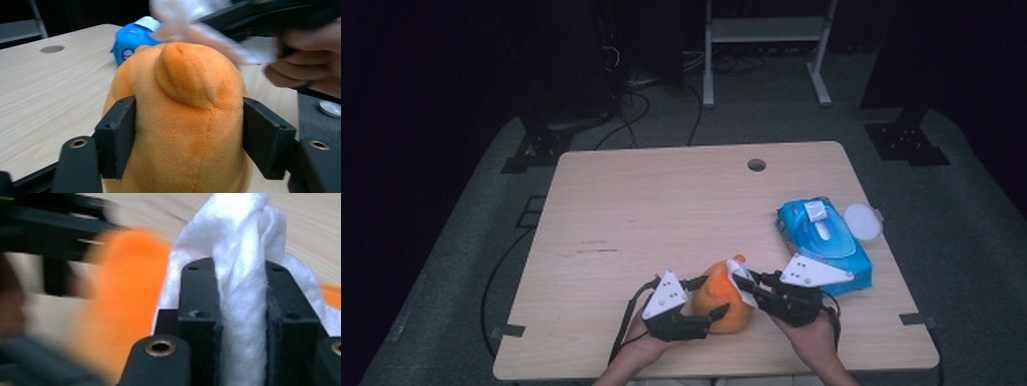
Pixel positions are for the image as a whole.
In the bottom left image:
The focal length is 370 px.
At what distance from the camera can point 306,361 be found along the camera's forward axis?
74 millimetres

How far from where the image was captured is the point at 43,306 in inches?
12.95

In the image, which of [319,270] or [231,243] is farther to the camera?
[319,270]

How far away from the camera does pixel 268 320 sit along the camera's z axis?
8.4cm

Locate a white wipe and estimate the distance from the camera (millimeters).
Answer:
(239, 239), 94 millimeters

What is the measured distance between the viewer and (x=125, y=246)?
158 millimetres

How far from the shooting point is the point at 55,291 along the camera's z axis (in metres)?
0.202

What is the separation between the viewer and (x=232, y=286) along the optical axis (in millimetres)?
89

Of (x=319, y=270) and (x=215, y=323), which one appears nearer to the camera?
(x=215, y=323)

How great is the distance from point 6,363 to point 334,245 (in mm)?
315

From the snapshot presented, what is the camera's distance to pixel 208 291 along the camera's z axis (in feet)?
0.274

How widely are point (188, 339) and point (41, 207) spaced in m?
0.140

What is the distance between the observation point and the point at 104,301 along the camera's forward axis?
13.1 centimetres

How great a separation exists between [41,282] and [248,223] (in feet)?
0.445

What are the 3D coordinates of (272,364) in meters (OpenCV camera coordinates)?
(0.022, 0.016, 0.079)

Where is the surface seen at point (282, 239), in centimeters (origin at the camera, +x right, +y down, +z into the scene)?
(3.5, -1.5, 11.3)

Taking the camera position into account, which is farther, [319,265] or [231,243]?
[319,265]
